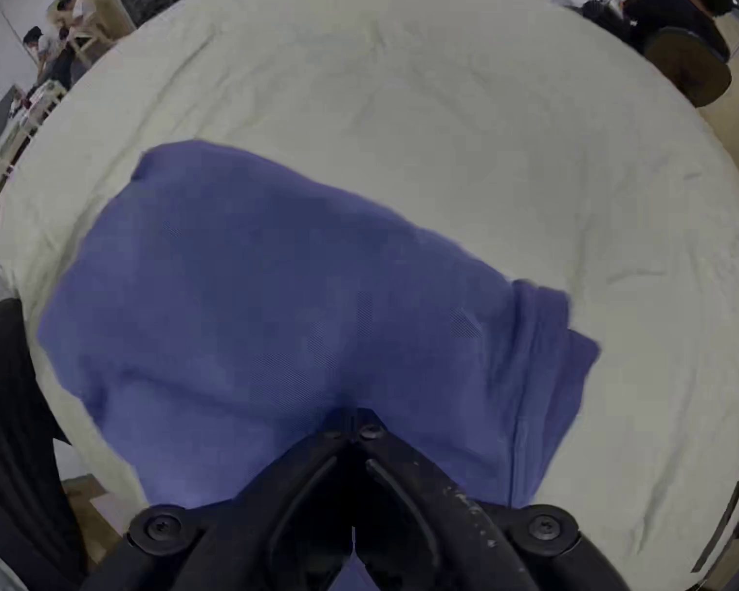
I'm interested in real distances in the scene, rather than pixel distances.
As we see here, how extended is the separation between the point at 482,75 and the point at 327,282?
0.213 meters

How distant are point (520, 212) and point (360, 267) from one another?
0.314ft

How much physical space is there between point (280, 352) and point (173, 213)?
3.44 inches

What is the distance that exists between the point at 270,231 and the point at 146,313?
0.074 m

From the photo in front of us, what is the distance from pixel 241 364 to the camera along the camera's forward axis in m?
0.105

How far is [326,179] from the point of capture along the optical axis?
0.458 feet

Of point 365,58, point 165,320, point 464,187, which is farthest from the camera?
point 365,58

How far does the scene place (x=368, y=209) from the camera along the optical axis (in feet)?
0.383

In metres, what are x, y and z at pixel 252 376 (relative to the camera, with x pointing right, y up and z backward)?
(-0.048, -0.034, -0.104)

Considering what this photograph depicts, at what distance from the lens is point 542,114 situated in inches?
6.16

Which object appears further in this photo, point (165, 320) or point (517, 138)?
point (517, 138)

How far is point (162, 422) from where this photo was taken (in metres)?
0.098

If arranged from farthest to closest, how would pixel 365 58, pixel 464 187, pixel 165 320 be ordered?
pixel 365 58
pixel 464 187
pixel 165 320

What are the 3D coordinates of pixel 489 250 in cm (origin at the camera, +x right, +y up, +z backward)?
(6.0, 2.2, -12.8)

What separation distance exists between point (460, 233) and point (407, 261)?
1.53 inches

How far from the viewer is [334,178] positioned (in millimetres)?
140

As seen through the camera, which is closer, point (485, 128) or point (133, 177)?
point (133, 177)

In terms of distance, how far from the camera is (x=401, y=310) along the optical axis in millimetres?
109

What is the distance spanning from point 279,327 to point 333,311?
0.023 meters

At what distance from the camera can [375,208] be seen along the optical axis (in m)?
0.117

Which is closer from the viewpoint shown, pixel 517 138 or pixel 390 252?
pixel 390 252

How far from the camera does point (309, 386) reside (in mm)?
105

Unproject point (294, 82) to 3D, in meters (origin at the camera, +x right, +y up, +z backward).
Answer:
(-0.055, 0.163, -0.165)
